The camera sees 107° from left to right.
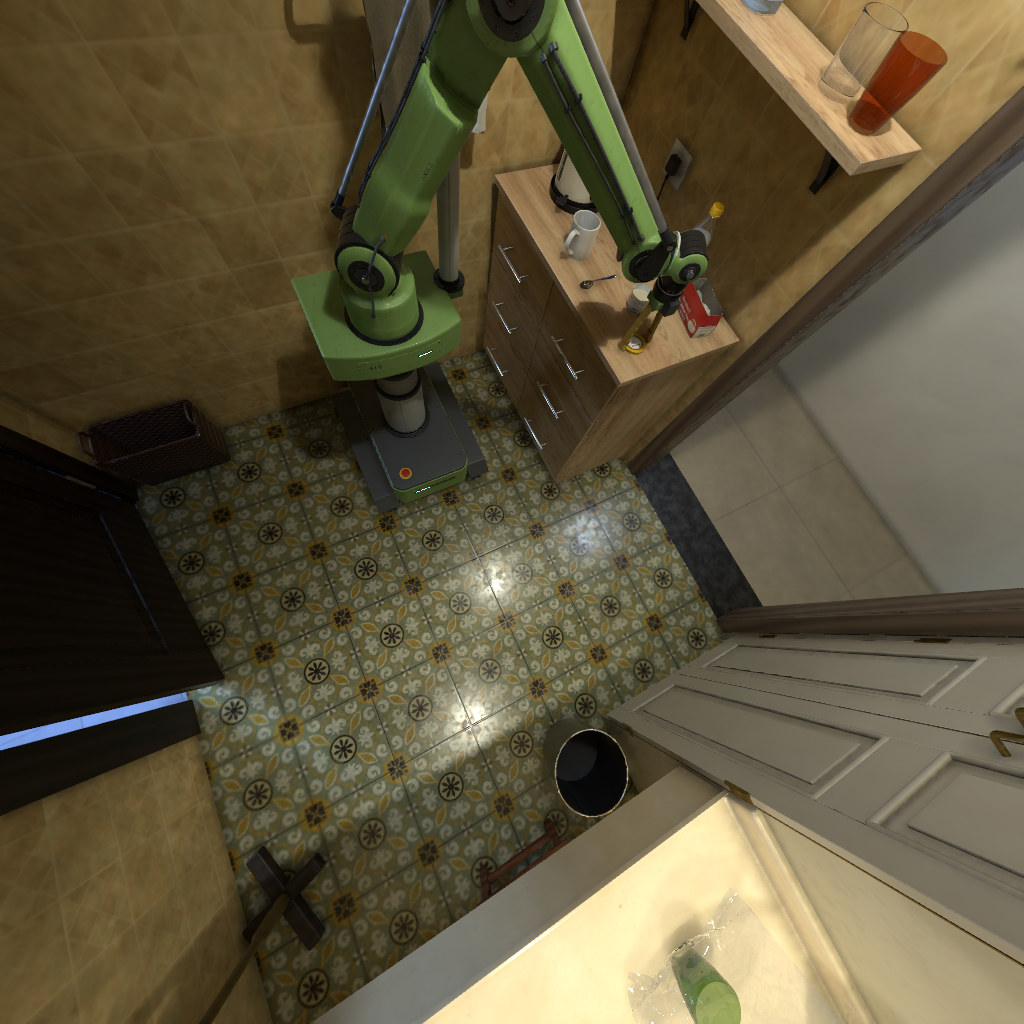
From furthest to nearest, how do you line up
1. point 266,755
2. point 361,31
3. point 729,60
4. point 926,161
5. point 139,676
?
point 266,755 → point 139,676 → point 729,60 → point 361,31 → point 926,161

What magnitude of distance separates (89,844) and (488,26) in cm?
176.5

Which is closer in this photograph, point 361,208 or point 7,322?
point 361,208

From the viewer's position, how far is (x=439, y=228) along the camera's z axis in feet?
3.042

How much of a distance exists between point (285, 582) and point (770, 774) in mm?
1667

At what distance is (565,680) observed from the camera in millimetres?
1594

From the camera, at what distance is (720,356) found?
123.4 cm

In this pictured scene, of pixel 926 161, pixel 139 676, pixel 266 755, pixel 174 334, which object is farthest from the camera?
pixel 266 755

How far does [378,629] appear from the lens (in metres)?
1.549

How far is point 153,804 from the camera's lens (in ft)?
3.603

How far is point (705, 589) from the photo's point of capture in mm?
1801

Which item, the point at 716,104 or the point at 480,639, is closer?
the point at 716,104

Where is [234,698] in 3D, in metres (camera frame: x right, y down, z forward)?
(-1.029, 0.691, 1.411)

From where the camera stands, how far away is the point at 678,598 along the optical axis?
5.805 feet

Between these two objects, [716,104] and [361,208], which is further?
[716,104]

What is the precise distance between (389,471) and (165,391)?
0.854 metres

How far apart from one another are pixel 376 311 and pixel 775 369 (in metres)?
2.370

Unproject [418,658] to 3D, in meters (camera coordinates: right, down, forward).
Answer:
(-0.378, 0.592, 1.539)

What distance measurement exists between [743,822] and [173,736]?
165.3 cm

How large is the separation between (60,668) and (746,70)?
6.956 feet

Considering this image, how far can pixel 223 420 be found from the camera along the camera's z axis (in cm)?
166.0

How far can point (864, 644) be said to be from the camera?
3.622 ft

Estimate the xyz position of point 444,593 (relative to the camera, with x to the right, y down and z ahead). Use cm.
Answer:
(-28.9, 34.8, 162.7)
